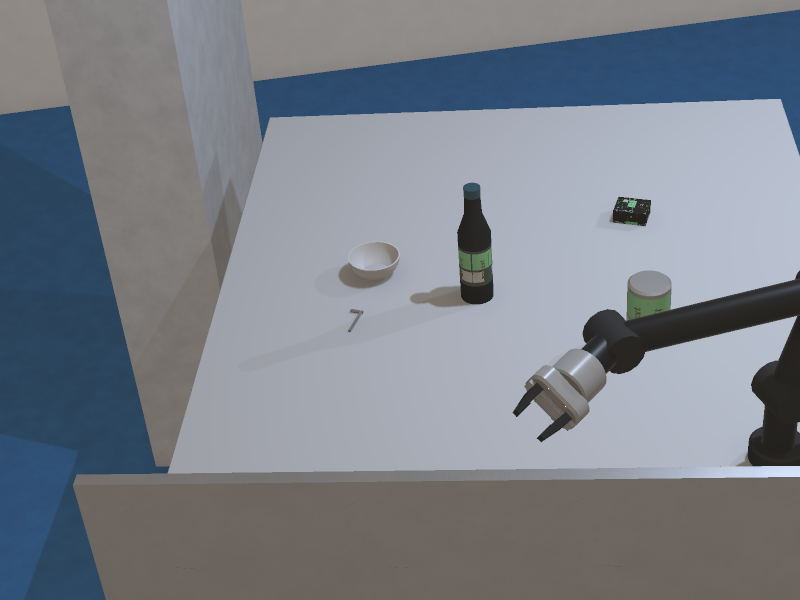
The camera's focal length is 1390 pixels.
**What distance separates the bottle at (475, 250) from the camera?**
The bottle at (475, 250) sits about 2.46 m away.

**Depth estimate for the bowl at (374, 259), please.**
The depth is 2.66 m.

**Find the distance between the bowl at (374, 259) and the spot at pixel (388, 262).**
My estimate is 0.03 m.

